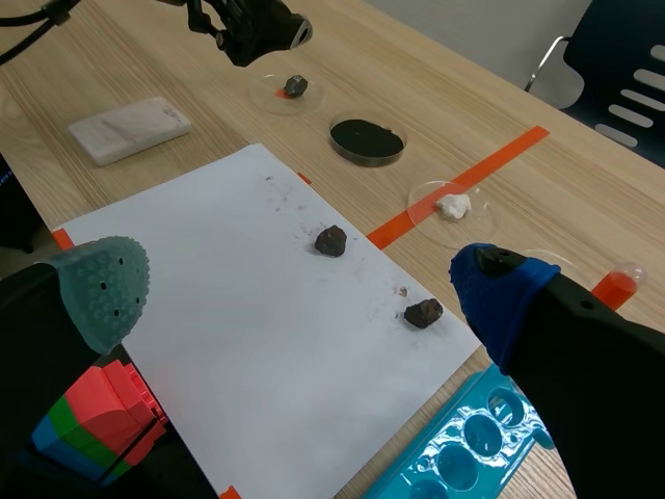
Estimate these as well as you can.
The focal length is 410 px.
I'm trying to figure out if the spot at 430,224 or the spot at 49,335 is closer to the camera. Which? The spot at 49,335.
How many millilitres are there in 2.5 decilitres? There are 250 millilitres in 2.5 decilitres.
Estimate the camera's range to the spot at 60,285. Approx. 8.3 centimeters.
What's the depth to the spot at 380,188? Approx. 41.9 centimeters.
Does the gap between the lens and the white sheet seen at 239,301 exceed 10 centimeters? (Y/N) Y.
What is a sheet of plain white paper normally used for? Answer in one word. Writing
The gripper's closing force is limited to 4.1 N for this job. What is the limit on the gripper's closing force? The gripper's closing force is limited to 4.1 N.
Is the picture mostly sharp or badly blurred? Mostly sharp
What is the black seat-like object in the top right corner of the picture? A black chair
